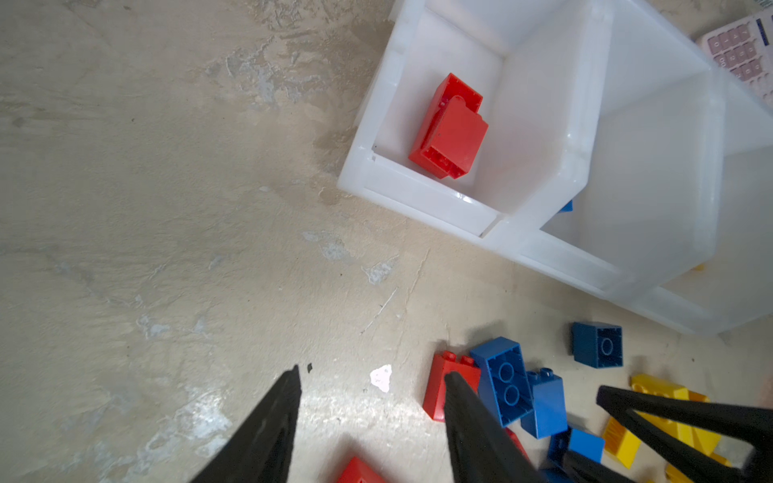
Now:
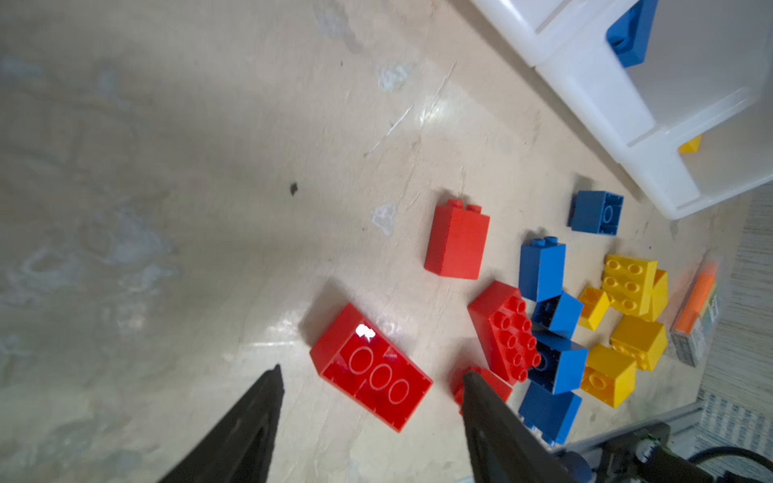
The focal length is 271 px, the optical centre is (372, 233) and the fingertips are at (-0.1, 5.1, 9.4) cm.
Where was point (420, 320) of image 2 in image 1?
[422, 464]
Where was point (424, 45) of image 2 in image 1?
[402, 244]
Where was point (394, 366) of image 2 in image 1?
out of view
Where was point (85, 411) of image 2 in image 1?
out of view
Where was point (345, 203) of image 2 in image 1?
[348, 371]
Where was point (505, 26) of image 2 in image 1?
[456, 234]
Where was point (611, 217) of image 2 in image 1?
[612, 349]
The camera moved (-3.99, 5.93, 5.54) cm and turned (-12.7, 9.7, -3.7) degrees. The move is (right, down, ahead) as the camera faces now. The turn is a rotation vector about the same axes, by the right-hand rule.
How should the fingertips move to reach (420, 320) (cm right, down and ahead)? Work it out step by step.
In image 1: (422, 464)
Lens distortion: small
Without the rotation = (422, 464) rotated by (12.7, -9.7, 3.7) degrees = (361, 375)
Parallax in x = 361 - 420 = -59 px
Pixels from centre = 361 - 372 = -11 px
Depth = (focal length * move right - pixels from centre * move ahead) / parallax = (271 * (-3.99) - (-11) * 5.54) / (-59) = (-1081.29 - (-60.94)) / (-59) = -1020.35 / (-59) = 17.3 cm
Right of the camera: about 3.0 cm
Down from the camera: about 5.2 cm
Offset = (right, down, depth) - fingertips = (3.0, 5.2, 17.3) - (-0.1, 5.1, 9.4) = (3.1, 0.1, 7.9) cm
Would closing now pinch that exact spot? no
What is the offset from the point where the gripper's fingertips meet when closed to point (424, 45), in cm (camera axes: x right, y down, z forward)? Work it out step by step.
In image 1: (402, 244)
Lens distortion: small, but non-square pixels can throw off triangulation
Depth: about 15.0 cm
Right of the camera: about 2.9 cm
Down from the camera: about -9.8 cm
Offset = (right, down, depth) - fingertips = (2.9, -9.8, 15.0) - (-0.1, 5.1, 9.4) = (3.0, -14.9, 5.6) cm
Would closing now pinch that exact spot? no
